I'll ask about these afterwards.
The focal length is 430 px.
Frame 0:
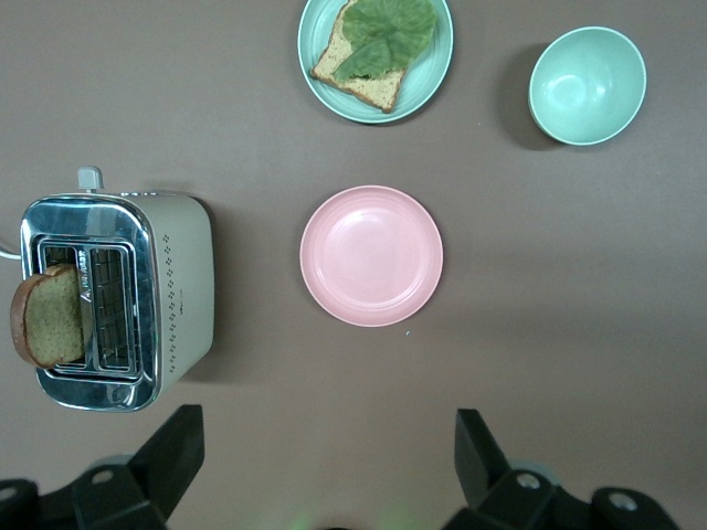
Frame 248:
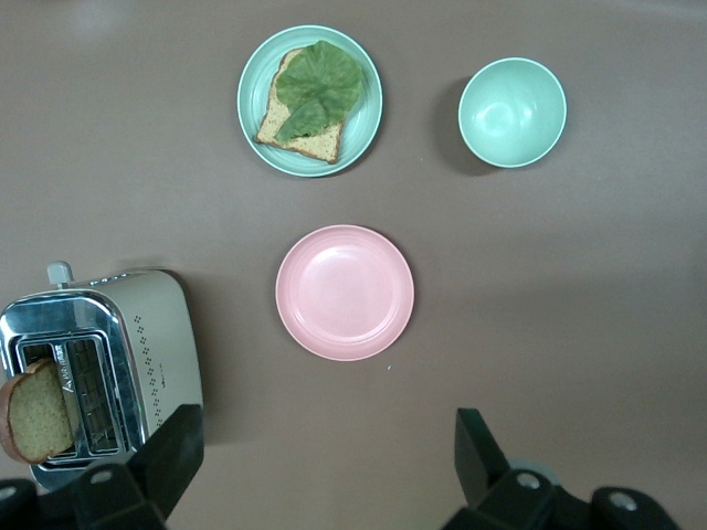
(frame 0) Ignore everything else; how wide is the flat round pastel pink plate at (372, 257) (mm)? about 203 mm
